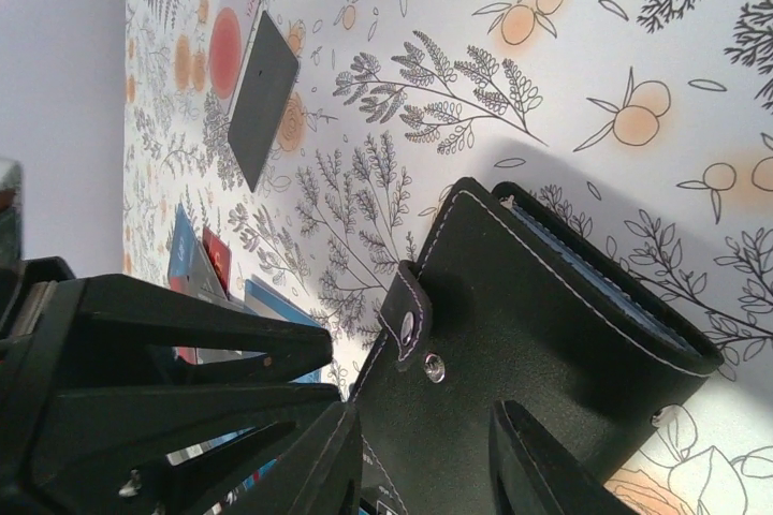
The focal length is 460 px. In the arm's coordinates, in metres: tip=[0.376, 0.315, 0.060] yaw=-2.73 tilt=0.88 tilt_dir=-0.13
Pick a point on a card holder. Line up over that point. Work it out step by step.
Card holder: at (522, 322)
Going straight down, the gripper lands at: (519, 392)
Error right in the picture ≈ 0.001 m
Error up in the picture ≈ 0.018 m
Picture right, in the arm's axes = (cos(yaw), sin(yaw)) = (cos(-2.73), sin(-2.73)) = (-0.916, -0.400)
Picture up, in the arm's axes = (-sin(yaw), cos(yaw)) = (0.400, -0.916)
Move = error right · picture right + error up · picture up = 0.001 · (-0.916, -0.400) + 0.018 · (0.400, -0.916) = (0.006, -0.017) m
New position = tip + move = (0.376, 0.315) + (0.006, -0.017) = (0.382, 0.298) m
Distance to move = √(0.006² + (-0.017)²) = 0.018 m
Lined up before moving (within 0.02 m)? 0.018 < 0.02, so yes
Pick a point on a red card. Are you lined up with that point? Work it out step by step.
Red card: at (216, 247)
Going straight down, the gripper lands at: (519, 392)
Error right in the picture ≈ -0.267 m
Error up in the picture ≈ 0.038 m
Picture right, in the arm's axes = (cos(yaw), sin(yaw)) = (cos(-2.73), sin(-2.73)) = (-0.916, -0.400)
Picture up, in the arm's axes = (-sin(yaw), cos(yaw)) = (0.400, -0.916)
Move = error right · picture right + error up · picture up = -0.267 · (-0.916, -0.400) + 0.038 · (0.400, -0.916) = (0.260, 0.072) m
New position = tip + move = (0.376, 0.315) + (0.260, 0.072) = (0.636, 0.387) m
Distance to move = √(0.260² + 0.072²) = 0.270 m
Lined up (within 0.02 m)? 0.270 ≥ 0.02, so no
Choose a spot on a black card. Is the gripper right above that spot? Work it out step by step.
Black card: at (270, 75)
Going straight down, the gripper lands at: (519, 392)
Error right in the picture ≈ -0.168 m
Error up in the picture ≈ 0.128 m
Picture right, in the arm's axes = (cos(yaw), sin(yaw)) = (cos(-2.73), sin(-2.73)) = (-0.916, -0.400)
Picture up, in the arm's axes = (-sin(yaw), cos(yaw)) = (0.400, -0.916)
Move = error right · picture right + error up · picture up = -0.168 · (-0.916, -0.400) + 0.128 · (0.400, -0.916) = (0.205, -0.050) m
New position = tip + move = (0.376, 0.315) + (0.205, -0.050) = (0.581, 0.265) m
Distance to move = √(0.205² + (-0.050)²) = 0.211 m
Lined up (within 0.02 m)? 0.211 ≥ 0.02, so no
